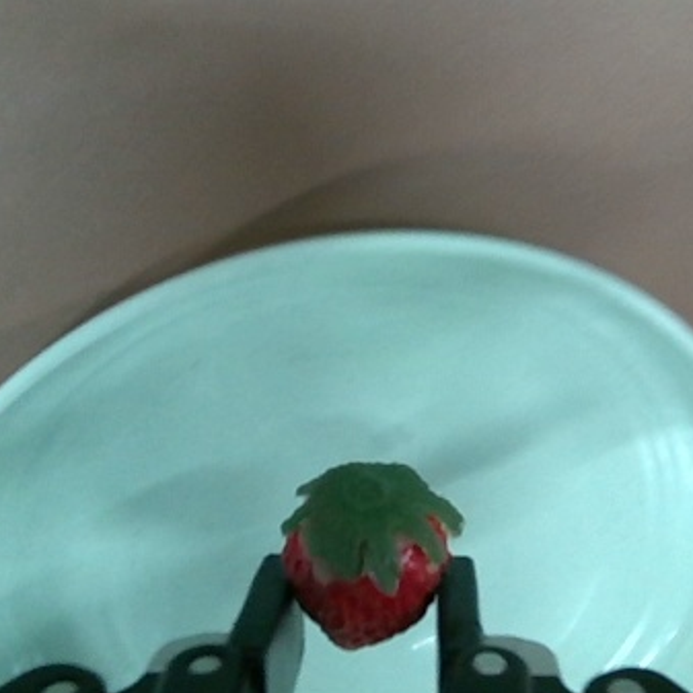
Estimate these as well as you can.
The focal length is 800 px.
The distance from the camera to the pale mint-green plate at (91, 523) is 0.18 meters.
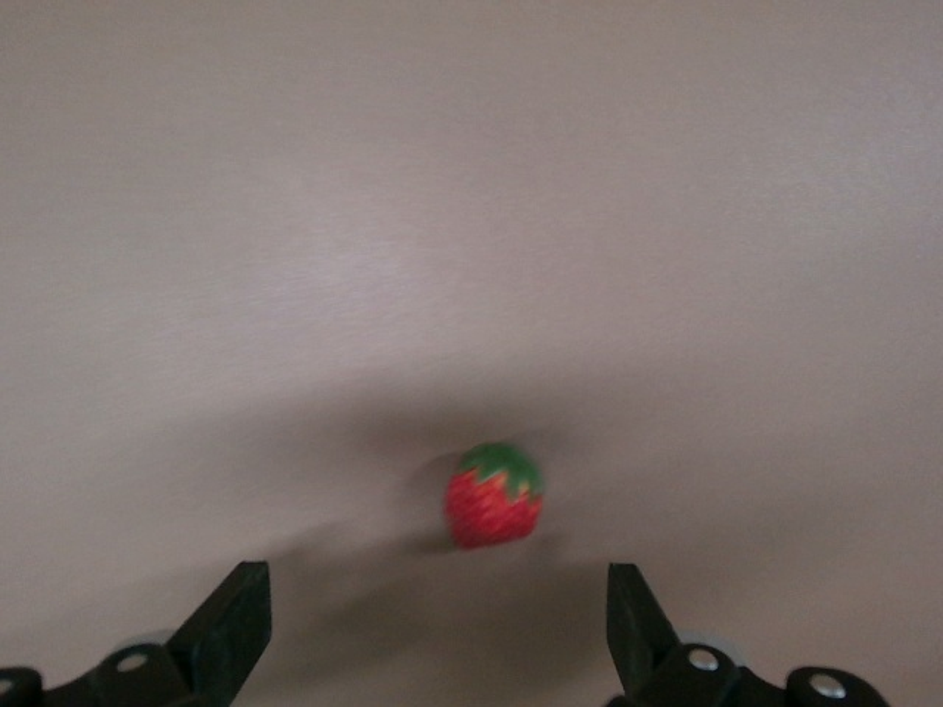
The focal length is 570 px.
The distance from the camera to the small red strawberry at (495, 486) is 0.16 meters.
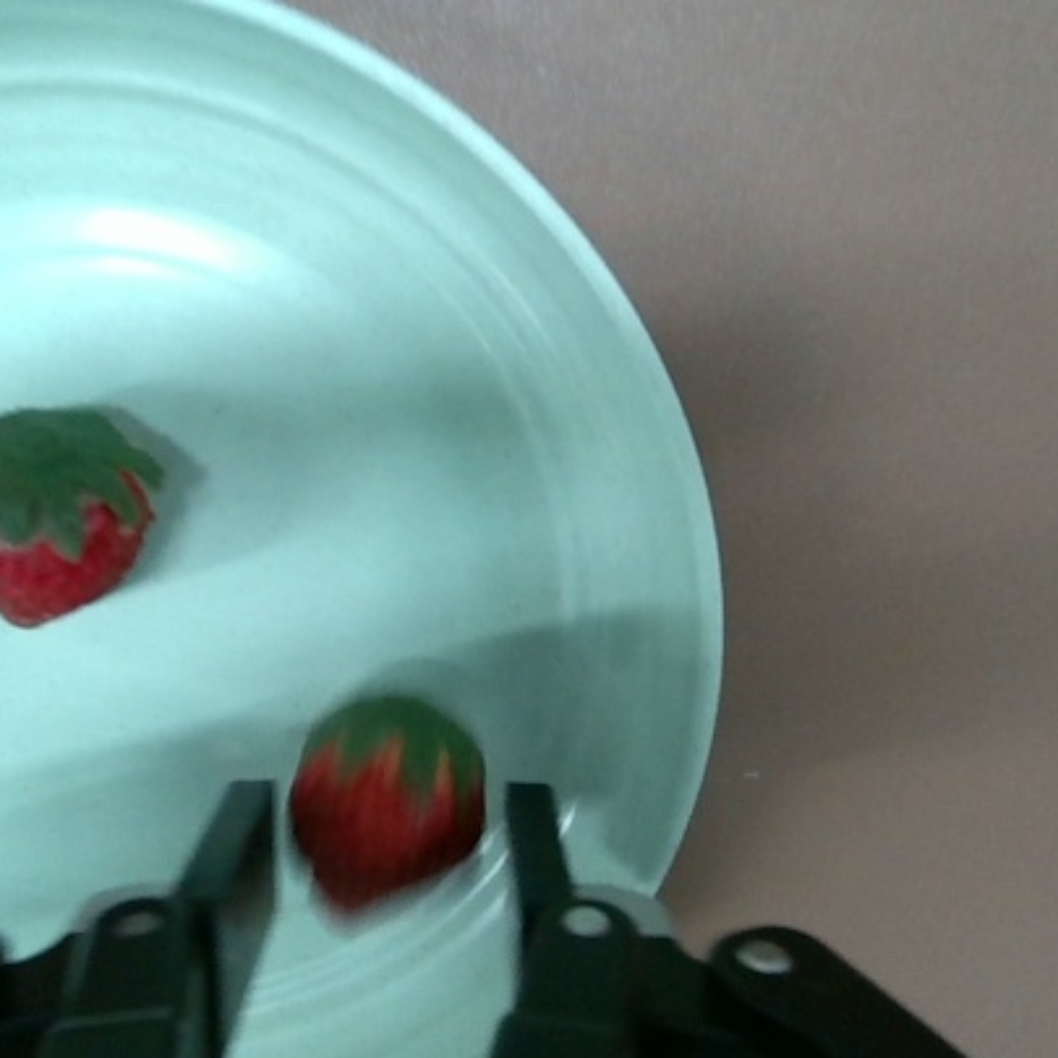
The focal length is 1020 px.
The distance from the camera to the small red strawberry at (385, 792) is 0.14 meters.
